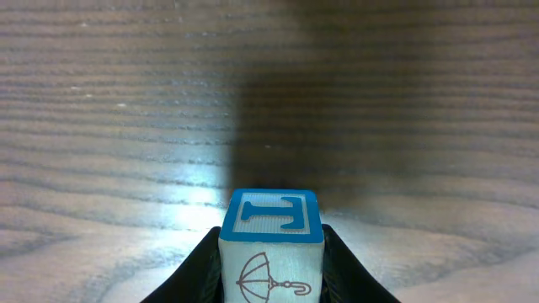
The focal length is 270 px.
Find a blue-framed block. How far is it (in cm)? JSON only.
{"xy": [229, 235], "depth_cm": 7.7}
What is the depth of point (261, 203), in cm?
9.1
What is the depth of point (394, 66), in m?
0.10
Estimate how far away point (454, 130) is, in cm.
10.0
